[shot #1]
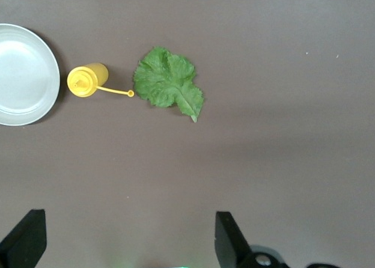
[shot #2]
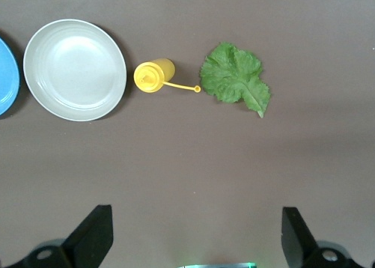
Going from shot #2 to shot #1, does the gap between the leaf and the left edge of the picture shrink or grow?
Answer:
shrink
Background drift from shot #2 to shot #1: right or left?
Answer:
left
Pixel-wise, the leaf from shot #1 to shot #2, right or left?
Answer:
right
